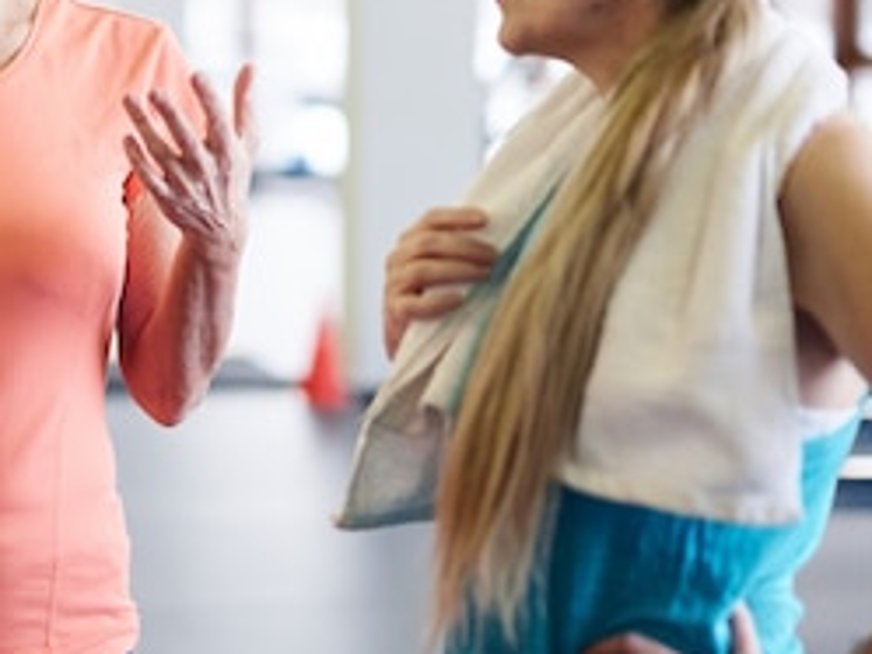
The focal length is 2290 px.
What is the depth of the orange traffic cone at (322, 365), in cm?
720.3
